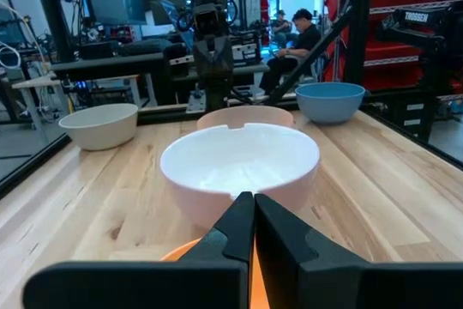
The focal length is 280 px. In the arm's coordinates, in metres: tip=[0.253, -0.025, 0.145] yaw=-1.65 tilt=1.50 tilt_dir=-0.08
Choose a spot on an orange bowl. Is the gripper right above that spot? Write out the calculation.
Orange bowl: at (258, 296)
Spot straight below the gripper: below the picture
Error right in the picture ≈ 0.002 m
Error up in the picture ≈ 0.080 m
Picture right, in the arm's axes = (cos(yaw), sin(yaw)) = (cos(-1.65), sin(-1.65)) = (-0.079, -0.997)
Picture up, in the arm's axes = (-sin(yaw), cos(yaw)) = (0.997, -0.079)
Move = error right * picture right + error up * picture up = 0.002 * (-0.079, -0.997) + 0.080 * (0.997, -0.079) = (0.080, -0.008) m
New position = tip + move = (0.253, -0.025) + (0.080, -0.008) = (0.333, -0.033) m
Distance to move = sqrt(0.080^2 + (-0.008)^2) = 0.080 m
Lined up (within 0.02 m)? 0.080 >= 0.02, so no
